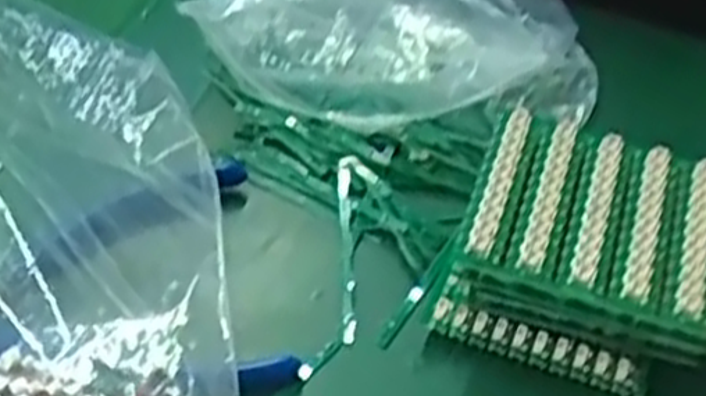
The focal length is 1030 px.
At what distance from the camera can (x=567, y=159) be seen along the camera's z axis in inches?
15.01

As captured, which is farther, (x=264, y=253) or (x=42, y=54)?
(x=264, y=253)

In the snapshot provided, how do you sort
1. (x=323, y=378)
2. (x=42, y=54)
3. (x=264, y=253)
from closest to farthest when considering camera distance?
1. (x=42, y=54)
2. (x=323, y=378)
3. (x=264, y=253)

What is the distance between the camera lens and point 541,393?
0.364m

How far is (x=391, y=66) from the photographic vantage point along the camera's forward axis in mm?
474

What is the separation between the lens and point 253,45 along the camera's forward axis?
48.3 cm

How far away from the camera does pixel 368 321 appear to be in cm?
38.5

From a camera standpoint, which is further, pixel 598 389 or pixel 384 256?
pixel 384 256

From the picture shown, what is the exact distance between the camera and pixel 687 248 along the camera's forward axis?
364 millimetres

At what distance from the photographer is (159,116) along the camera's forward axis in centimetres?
38.1

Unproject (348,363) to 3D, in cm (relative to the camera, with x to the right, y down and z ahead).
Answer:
(-0.2, 6.0, 37.6)

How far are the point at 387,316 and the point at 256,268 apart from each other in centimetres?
5.8

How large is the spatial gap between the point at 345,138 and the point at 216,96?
0.071m

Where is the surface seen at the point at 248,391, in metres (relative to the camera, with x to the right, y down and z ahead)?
(-0.037, 0.068, 0.365)

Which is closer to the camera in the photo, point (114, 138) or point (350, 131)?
point (114, 138)

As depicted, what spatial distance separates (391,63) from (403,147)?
0.163ft

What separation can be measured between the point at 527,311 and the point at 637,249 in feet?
0.144

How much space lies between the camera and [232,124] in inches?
18.14

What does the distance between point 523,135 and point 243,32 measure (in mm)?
163

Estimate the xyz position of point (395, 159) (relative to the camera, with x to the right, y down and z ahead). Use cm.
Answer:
(1.8, -1.7, 44.3)

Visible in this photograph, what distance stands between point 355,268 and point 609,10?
40.5 centimetres

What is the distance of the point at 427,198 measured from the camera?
0.432 metres

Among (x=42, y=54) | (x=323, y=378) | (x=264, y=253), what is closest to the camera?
(x=42, y=54)
